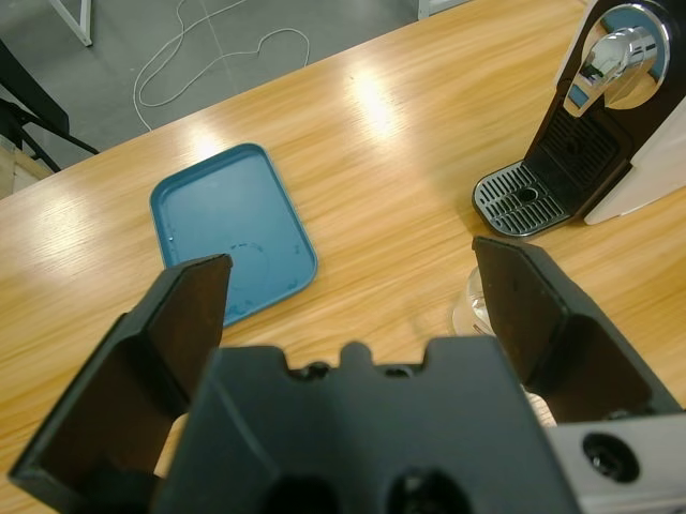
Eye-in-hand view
Q: What is the depth value of the teal tray located at (230, 229)? Use a full sentence.
A: From the viewpoint of this photo, the teal tray located at (230, 229) is 40.3 centimeters away.
Q: Say whether the spot at (95, 373) sits closer to the lens than the bench located at (364, 90) does.
A: yes
Q: Could you estimate how far the spot at (39, 123) is from the camera? Answer in a sentence.
A: The distance between the camera and the spot at (39, 123) comes out to 114.7 centimeters.
Q: So how far away from us is the spot at (131, 170) in this picture? Use a full sentence.
A: The distance from the camera to the spot at (131, 170) is 46.3 centimeters.
Q: Please give distance of the spot at (95, 373) from the spot at (302, 56). Use a full sentence.
A: The segment joining the spot at (95, 373) and the spot at (302, 56) has a length of 196.2 centimeters.
Q: Quick one: depth of the spot at (302, 56)? Use a full sentence.
A: The photo places the spot at (302, 56) at a depth of 163.3 centimeters.
Q: Give the depth of the spot at (311, 129) relative to the camera. Use a full sentence.
A: Along the camera's viewing axis, the spot at (311, 129) is 44.9 centimeters out.
